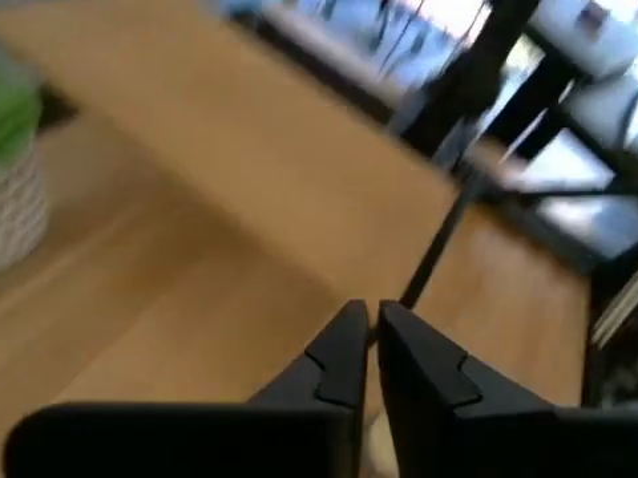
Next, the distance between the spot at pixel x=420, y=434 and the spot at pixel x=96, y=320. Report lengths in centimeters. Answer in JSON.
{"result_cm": 37.9}
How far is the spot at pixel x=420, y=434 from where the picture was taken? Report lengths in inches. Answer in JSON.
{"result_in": 2.7}
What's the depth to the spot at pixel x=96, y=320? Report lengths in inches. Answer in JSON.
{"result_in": 15.0}
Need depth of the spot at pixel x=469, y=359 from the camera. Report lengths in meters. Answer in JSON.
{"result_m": 0.072}
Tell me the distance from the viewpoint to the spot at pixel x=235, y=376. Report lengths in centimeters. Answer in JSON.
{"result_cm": 39.7}
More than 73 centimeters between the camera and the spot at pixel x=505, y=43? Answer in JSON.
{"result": false}
